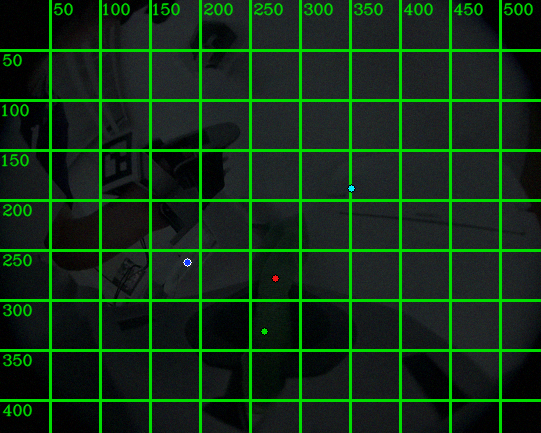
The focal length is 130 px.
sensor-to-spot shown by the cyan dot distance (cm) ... 23.0
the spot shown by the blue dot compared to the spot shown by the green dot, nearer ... spot shown by the green dot
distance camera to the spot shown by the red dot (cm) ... 9.5
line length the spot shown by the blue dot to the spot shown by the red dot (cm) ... 83.4
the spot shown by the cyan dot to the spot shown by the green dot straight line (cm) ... 26.5
